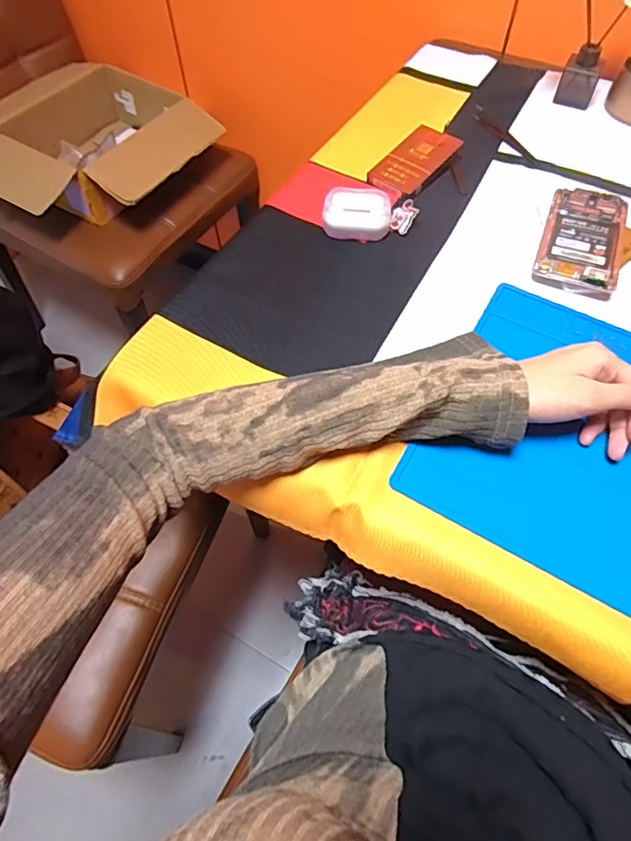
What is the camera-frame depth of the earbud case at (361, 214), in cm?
51.3
